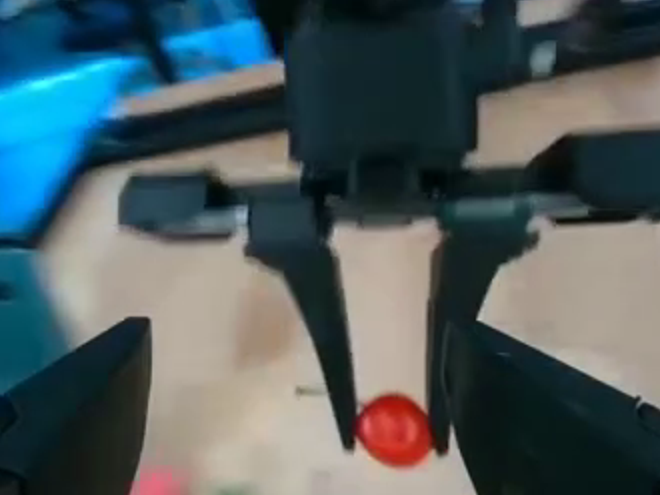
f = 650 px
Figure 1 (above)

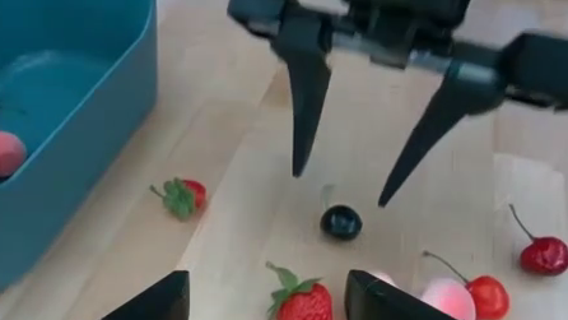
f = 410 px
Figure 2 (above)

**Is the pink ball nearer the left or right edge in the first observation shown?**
left

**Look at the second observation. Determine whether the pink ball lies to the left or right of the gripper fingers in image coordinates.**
right

